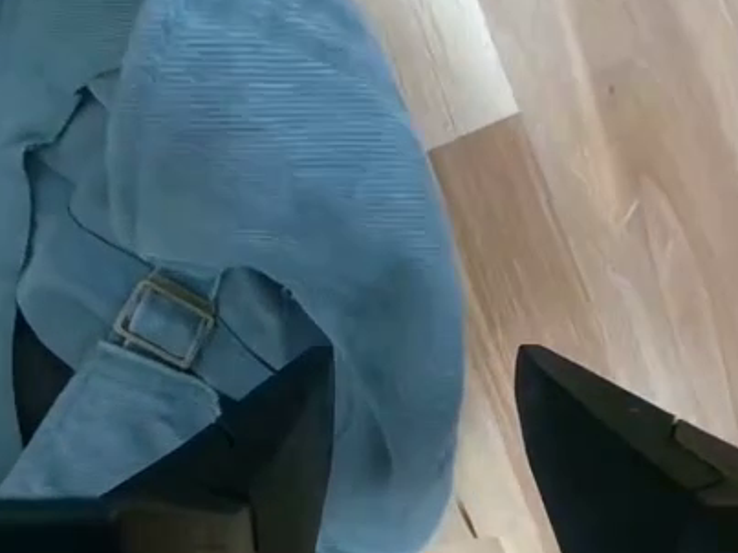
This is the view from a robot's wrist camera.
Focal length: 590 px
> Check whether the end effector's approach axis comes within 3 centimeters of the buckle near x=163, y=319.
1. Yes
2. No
2
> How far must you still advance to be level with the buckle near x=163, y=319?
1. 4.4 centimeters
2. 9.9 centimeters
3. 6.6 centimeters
1
